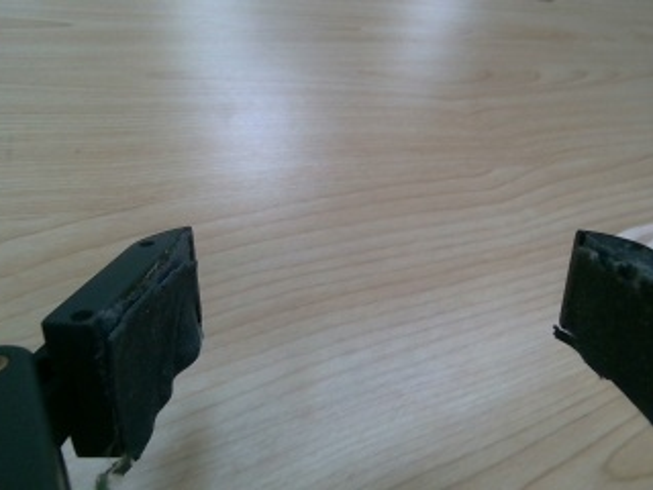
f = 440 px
Is the point at [319, 92] nearer than 100 millimetres to the camera or not?
=> No
how far apart the point at [319, 92] and the point at [343, 162]
Roughly is fine. Spell it out.
=> Fifty-nine millimetres
So how far away from us is the point at [268, 231] in this picture? Roughly is fine. Spell it out.
=> One hundred sixty-three millimetres
